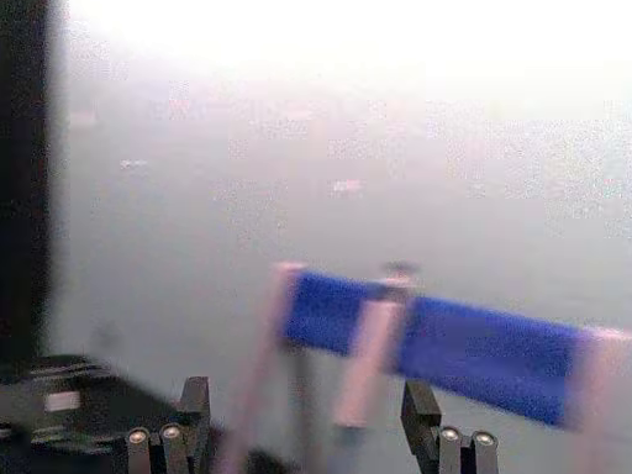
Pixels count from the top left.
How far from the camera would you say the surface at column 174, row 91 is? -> Approx. 75.9 cm.
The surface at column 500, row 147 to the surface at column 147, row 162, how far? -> Approx. 56.3 cm.
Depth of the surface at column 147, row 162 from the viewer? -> Approx. 80.0 cm.
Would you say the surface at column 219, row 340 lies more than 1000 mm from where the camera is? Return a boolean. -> False
